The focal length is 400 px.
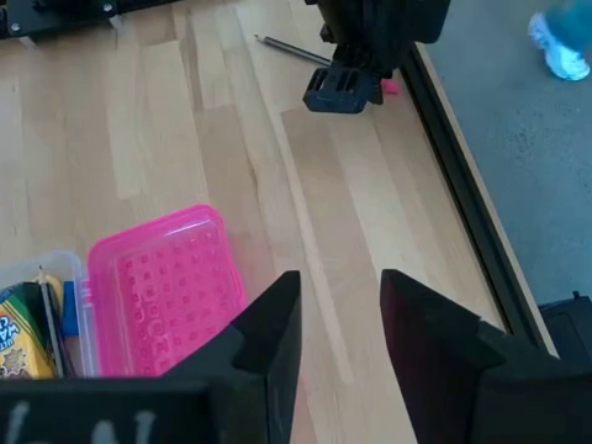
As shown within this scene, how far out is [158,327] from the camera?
37.4 cm

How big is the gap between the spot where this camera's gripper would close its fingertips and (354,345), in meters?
0.280

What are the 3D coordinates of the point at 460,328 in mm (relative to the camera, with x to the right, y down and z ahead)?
(30, 19, 70)

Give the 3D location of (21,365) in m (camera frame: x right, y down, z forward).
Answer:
(-0.227, 0.119, 0.332)

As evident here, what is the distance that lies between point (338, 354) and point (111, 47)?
17.32 inches

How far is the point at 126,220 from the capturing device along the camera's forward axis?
41.3 centimetres

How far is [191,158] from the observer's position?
43.2cm

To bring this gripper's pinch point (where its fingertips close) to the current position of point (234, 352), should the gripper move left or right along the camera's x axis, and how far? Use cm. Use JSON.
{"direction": "left", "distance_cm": 2.3}

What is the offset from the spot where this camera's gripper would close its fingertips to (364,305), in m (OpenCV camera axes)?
(0.053, 0.062, 0.270)

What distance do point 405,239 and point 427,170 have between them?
0.267 ft

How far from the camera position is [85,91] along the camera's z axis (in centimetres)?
46.3

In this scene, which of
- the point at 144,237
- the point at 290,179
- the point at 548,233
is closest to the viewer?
the point at 144,237

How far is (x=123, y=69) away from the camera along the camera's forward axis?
47.1 centimetres

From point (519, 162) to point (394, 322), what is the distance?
1462 mm

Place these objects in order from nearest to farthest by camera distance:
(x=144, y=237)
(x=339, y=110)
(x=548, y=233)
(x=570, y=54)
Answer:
(x=339, y=110) < (x=144, y=237) < (x=548, y=233) < (x=570, y=54)

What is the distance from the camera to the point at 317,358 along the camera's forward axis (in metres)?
0.366

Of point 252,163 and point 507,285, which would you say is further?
point 252,163

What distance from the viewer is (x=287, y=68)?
18.26 inches

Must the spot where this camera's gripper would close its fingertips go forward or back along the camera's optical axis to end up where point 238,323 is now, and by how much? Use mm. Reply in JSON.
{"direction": "back", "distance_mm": 36}

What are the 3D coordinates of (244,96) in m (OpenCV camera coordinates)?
(-0.058, -0.143, 0.454)

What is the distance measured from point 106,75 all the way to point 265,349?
1.635 feet

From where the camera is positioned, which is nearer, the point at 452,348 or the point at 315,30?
the point at 452,348

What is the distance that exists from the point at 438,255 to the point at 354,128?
16.3 cm

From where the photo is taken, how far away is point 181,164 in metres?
0.431

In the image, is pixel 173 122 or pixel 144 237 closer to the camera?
pixel 144 237

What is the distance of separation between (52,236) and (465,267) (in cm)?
41.8

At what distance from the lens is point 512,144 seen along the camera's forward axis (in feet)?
4.440
